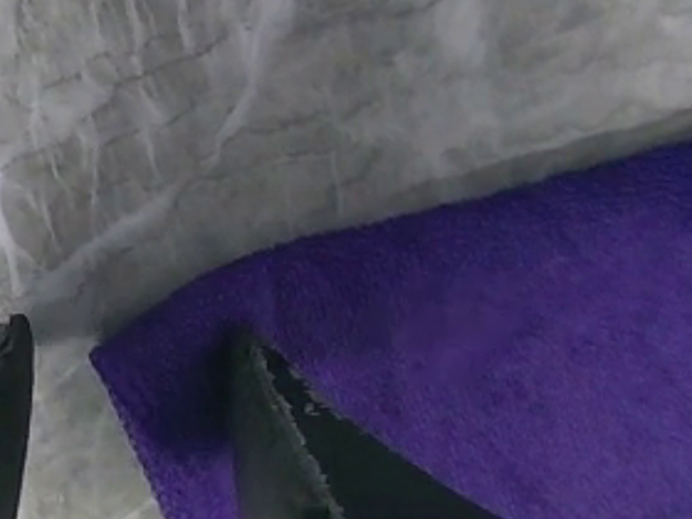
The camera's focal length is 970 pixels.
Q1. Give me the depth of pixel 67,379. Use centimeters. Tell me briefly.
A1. The depth is 15.5 cm.

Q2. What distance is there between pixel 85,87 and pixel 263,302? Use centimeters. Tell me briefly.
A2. approx 4.4 cm

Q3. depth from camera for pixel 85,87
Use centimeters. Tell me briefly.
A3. About 13.1 cm from the camera.

